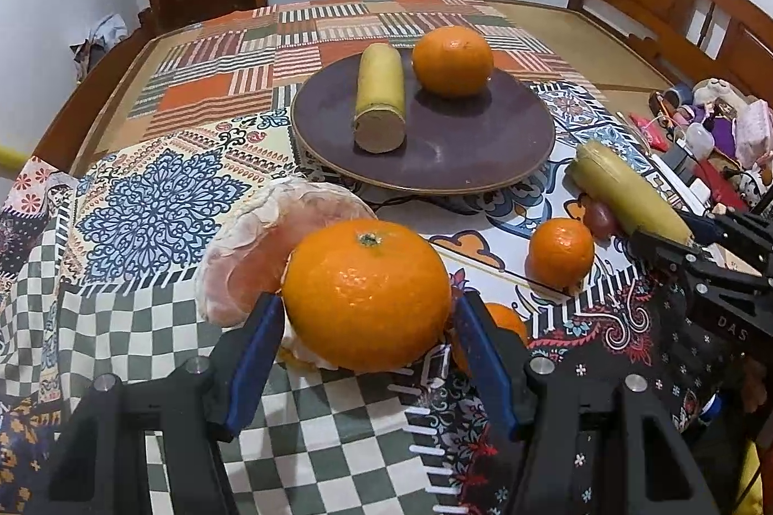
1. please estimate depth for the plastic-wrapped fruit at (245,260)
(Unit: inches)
Approximately 5.1 in.
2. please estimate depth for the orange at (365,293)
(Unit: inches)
Approximately 4.1 in.
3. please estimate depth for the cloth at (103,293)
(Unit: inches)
Approximately 6.3 in.
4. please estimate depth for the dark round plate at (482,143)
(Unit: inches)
Approximately 9.2 in.
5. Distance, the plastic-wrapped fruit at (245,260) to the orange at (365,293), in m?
~0.054 m
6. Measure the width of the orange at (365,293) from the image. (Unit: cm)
Maybe 5.9 cm.
